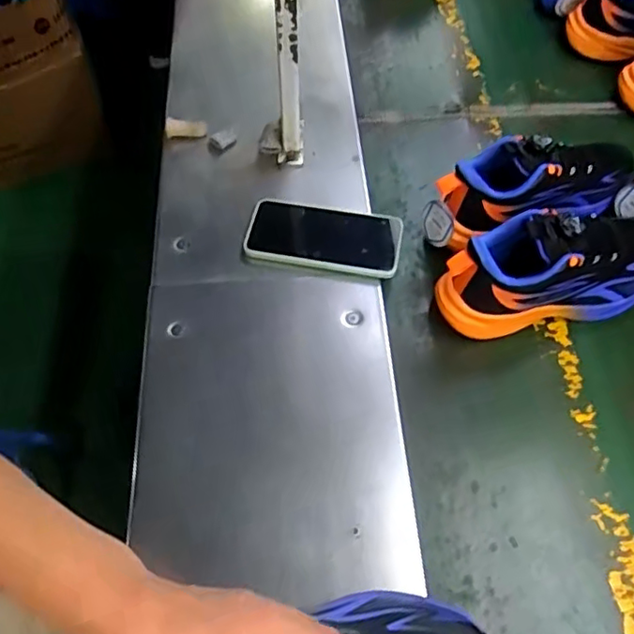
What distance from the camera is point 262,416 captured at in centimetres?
56.1

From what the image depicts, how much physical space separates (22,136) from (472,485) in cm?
135.6

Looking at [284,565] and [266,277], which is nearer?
[284,565]

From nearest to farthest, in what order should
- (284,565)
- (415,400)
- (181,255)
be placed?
(284,565), (415,400), (181,255)

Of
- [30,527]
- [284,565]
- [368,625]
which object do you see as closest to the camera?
[30,527]

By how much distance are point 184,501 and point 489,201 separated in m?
0.401

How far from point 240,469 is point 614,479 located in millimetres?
335

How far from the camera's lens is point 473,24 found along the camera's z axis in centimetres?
95.3

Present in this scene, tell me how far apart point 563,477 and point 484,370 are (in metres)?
0.118

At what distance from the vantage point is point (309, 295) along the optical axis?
61.9 cm

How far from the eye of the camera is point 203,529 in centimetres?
50.7

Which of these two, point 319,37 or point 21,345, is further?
point 21,345

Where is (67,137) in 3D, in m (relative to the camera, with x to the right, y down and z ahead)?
(-0.616, -0.443, 1.474)

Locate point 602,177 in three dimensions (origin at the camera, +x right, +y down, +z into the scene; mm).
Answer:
(309, -151, 651)

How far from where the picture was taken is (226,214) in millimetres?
674

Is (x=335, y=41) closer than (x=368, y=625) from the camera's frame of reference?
No

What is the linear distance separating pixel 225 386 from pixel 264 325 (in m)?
0.074

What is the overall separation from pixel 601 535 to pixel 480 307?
0.220 metres

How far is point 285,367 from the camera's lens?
586 millimetres

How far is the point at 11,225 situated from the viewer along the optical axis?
142.7 centimetres

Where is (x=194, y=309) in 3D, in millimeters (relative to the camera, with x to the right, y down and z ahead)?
(-124, -7, 615)

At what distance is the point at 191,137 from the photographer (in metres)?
0.721

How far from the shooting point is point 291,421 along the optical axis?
56.0 centimetres
